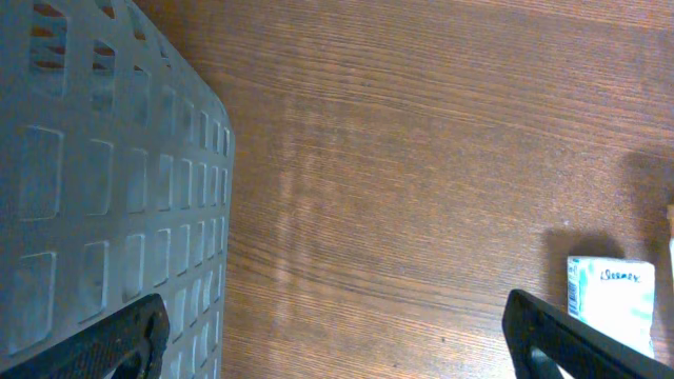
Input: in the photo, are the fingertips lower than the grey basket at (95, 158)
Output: Yes.
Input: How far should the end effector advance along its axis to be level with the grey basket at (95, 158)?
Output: 4.4 cm.
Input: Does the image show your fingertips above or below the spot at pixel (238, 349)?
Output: Above.
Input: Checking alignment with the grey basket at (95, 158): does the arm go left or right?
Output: Left.
